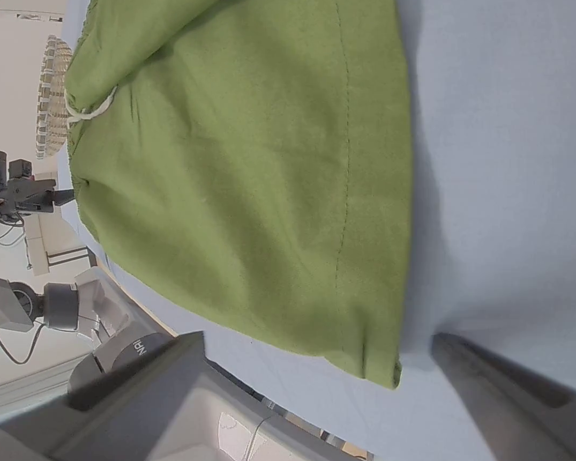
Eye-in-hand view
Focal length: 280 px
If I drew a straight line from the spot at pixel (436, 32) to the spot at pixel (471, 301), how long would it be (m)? 0.079
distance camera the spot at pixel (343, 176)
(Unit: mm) 89
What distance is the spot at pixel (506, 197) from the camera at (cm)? 5.9
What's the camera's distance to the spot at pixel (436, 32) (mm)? 60
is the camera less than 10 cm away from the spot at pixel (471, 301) yes
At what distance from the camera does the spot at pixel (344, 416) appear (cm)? 12.0
